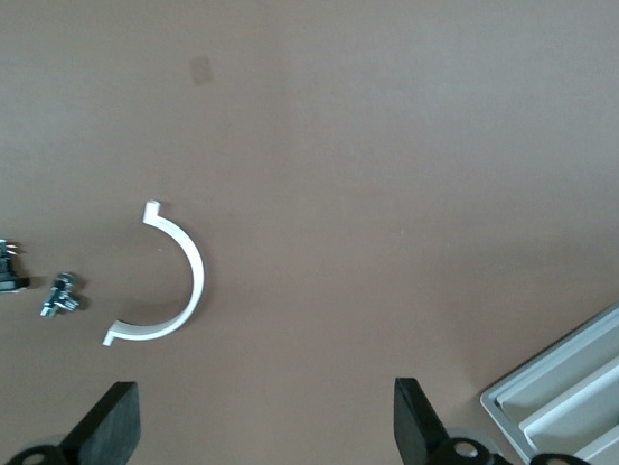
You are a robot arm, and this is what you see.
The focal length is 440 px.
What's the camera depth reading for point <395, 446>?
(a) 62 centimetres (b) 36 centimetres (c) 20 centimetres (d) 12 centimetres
a
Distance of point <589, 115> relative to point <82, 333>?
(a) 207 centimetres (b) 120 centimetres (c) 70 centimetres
c
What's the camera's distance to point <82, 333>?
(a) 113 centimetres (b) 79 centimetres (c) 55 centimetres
c
